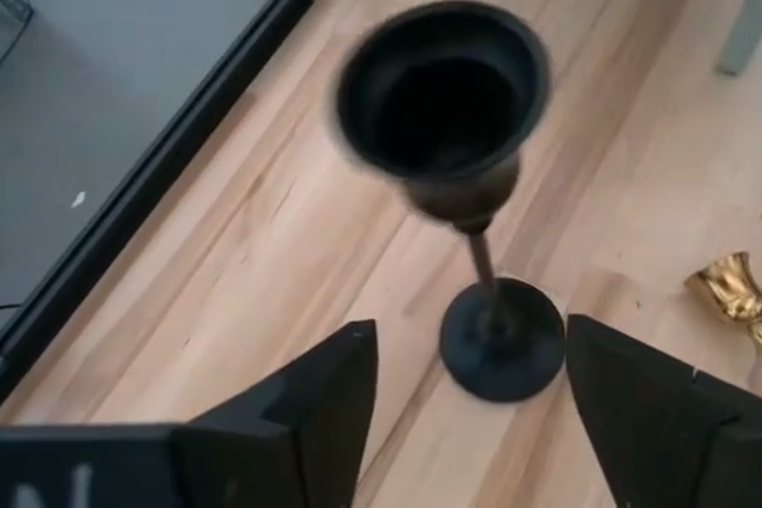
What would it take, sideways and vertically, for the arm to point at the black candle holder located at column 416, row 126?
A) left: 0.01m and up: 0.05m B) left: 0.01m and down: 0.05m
A
